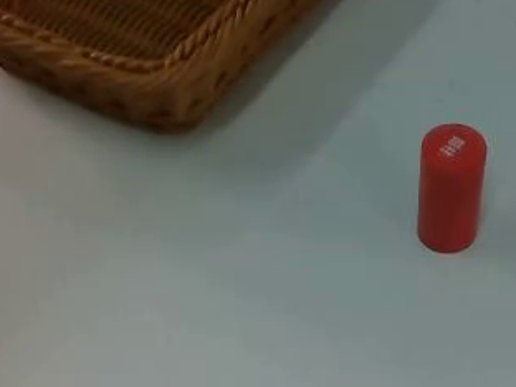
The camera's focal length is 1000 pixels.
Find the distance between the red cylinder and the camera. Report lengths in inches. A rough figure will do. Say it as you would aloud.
Seventeen inches.
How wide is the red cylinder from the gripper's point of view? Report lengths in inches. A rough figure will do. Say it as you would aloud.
One inch.
